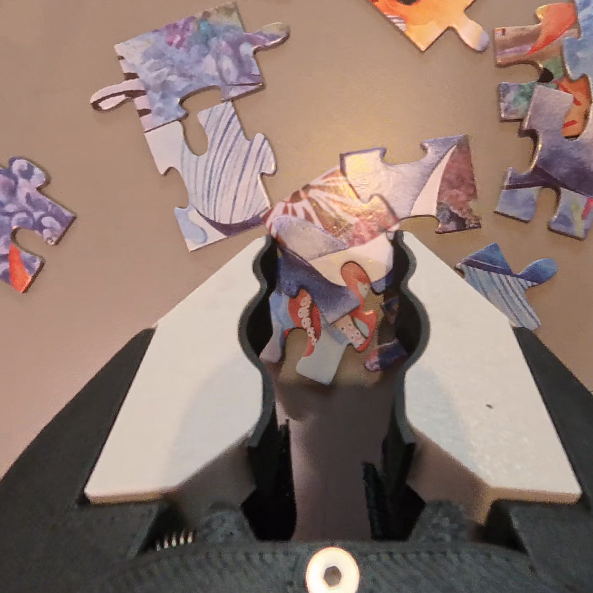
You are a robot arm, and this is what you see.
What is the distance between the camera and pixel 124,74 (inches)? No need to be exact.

6

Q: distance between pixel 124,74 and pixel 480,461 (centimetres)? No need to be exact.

17

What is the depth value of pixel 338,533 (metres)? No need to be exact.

0.15

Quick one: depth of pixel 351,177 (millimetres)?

152

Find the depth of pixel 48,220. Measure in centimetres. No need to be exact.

16

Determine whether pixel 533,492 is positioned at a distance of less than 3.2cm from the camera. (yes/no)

no

